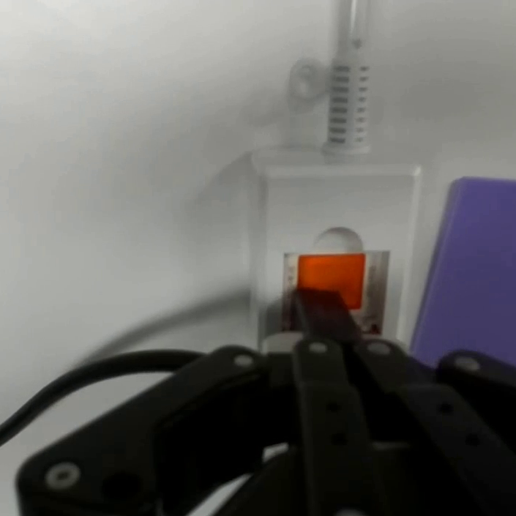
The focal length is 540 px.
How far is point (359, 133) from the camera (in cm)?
18.1
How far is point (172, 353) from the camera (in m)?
0.22
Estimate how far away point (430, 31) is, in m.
0.18
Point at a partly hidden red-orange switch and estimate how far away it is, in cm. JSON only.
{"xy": [328, 271], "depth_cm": 16.9}
